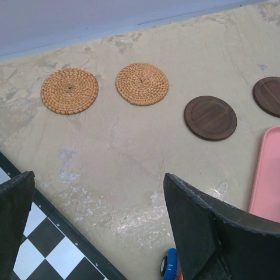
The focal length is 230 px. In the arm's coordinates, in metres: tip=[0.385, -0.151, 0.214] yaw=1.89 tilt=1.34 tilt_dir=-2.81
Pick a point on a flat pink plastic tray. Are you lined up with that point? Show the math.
Flat pink plastic tray: at (274, 174)
Spot straight below the gripper: (109, 226)
Gap right in the image ~ 0.255 m
Gap up in the image ~ 0.073 m
Image right, in the arm's axes = (cos(yaw), sin(yaw)) = (cos(1.89), sin(1.89)) = (-0.314, 0.949)
Image up, in the arm's axes = (-sin(yaw), cos(yaw)) = (-0.949, -0.314)
Move = gap right * image right + gap up * image up = 0.255 * (-0.314, 0.949) + 0.073 * (-0.949, -0.314) = (-0.149, 0.219) m
New position = tip + move = (0.385, -0.151) + (-0.149, 0.219) = (0.236, 0.068) m
Distance to move = sqrt((-0.149)**2 + 0.219**2) = 0.265 m
Lined up (within 0.02 m)? 0.265 >= 0.02, so no
